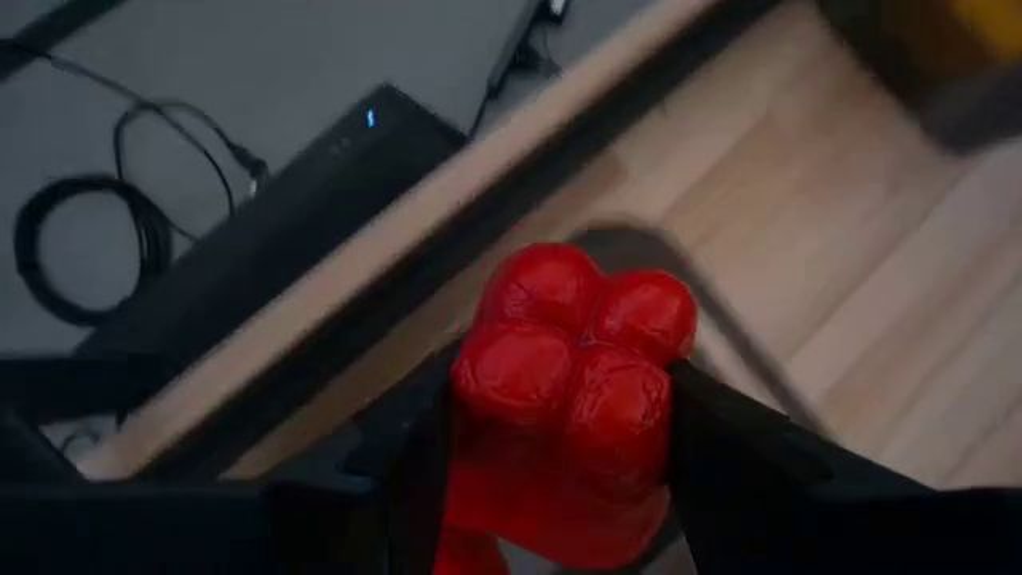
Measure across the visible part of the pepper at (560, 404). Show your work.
True span ≈ 3.9 cm
Edge pixels: (454, 388), (670, 422)
Span in the image = √((670 − 454)² + (422 − 388)²) = 219 px
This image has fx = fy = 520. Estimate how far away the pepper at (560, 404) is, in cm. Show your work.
Distance = focal length × true span / span in the image = 520 × 3.9 / 219 = 9.3 cm
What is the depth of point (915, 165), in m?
0.260
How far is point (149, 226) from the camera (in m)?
1.054
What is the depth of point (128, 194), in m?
1.057
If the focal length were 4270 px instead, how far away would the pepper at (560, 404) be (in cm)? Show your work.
Distance = focal length × true span / span in the image = 4270 × 3.9 / 219 = 76.0 cm
